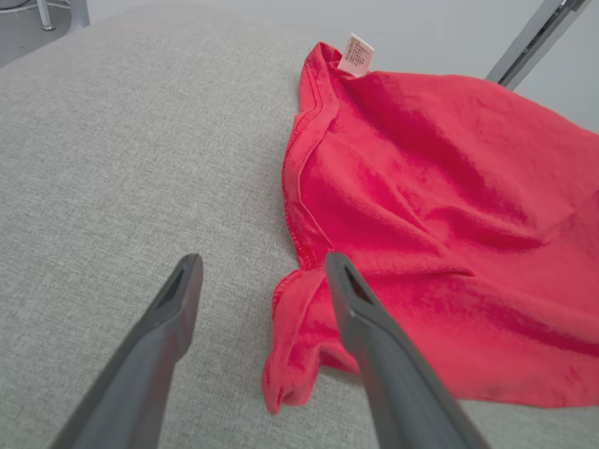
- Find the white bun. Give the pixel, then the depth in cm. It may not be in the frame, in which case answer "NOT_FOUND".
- NOT_FOUND
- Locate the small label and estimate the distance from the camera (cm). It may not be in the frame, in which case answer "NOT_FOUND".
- 357,55, 26 cm
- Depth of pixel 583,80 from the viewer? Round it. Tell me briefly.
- About 62 cm from the camera.
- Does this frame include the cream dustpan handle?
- no
